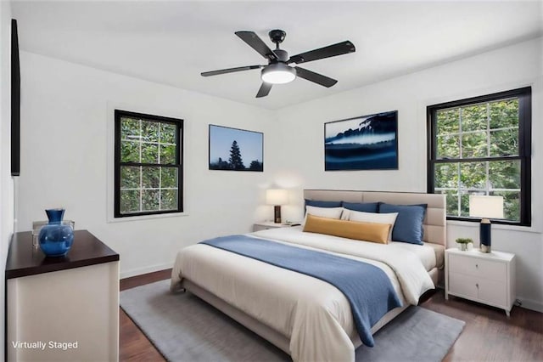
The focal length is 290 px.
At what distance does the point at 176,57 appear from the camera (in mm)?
3197

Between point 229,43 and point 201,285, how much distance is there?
7.87 ft

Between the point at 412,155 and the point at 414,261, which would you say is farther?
the point at 412,155

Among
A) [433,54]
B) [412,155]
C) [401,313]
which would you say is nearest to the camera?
[401,313]

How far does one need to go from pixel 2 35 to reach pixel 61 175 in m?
2.45

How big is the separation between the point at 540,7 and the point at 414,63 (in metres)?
1.17

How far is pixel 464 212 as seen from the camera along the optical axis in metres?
3.40

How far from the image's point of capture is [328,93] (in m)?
4.54

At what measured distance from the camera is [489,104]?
3.24m

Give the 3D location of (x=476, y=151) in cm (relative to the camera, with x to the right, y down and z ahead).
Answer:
(238, -34, 333)

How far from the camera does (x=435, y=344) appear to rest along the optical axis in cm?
221

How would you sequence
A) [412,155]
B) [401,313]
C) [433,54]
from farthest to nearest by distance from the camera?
[412,155]
[433,54]
[401,313]

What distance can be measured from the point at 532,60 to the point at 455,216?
5.81ft

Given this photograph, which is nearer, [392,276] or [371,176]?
[392,276]

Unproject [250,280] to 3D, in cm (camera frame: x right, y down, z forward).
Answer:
(-16, 79, 227)

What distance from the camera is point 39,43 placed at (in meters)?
2.88

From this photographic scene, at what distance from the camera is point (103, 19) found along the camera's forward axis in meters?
2.46

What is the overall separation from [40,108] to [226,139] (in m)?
2.46

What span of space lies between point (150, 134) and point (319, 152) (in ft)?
8.69

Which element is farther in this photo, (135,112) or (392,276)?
(135,112)

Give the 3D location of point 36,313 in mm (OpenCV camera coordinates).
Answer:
(-1113, 624, 1357)

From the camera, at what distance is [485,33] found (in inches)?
107

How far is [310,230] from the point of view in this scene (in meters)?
3.82
